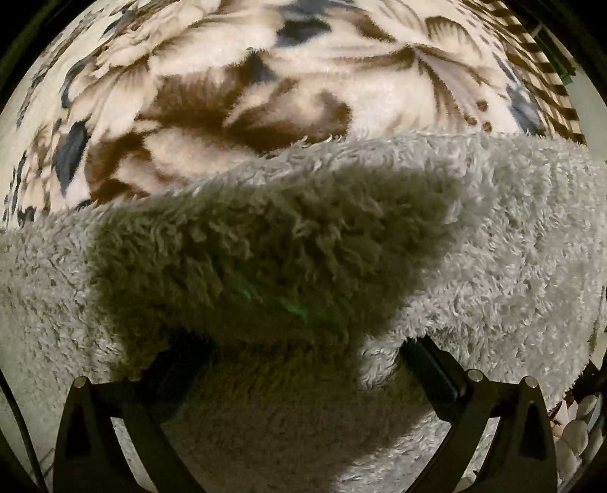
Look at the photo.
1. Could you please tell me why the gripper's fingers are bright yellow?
They're actually black, not yellow.
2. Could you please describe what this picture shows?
A wide-angle view shows two black gripper fingers over a fluffy grey fabric, with a cream and brown floral-patterned fabric beyond it.
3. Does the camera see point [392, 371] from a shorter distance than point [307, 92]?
no
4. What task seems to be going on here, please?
The gripper seems to be handling the fluffy grey fabric, perhaps to fold or spread it.
